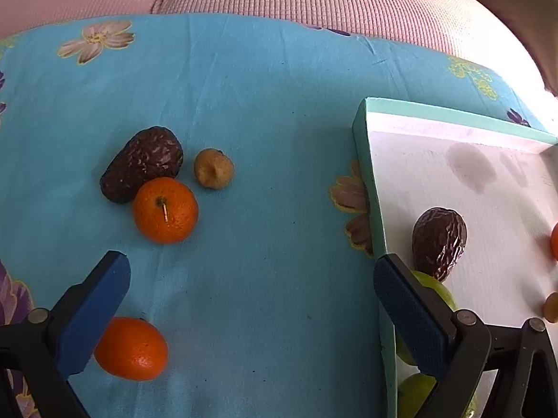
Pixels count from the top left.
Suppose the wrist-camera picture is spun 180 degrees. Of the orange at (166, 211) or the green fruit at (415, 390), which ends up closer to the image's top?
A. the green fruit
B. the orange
A. the green fruit
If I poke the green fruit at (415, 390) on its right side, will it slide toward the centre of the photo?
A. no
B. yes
B. yes
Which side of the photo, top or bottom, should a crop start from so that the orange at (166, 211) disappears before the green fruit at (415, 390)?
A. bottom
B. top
B. top
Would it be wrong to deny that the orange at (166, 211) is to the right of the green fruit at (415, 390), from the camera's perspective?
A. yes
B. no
B. no
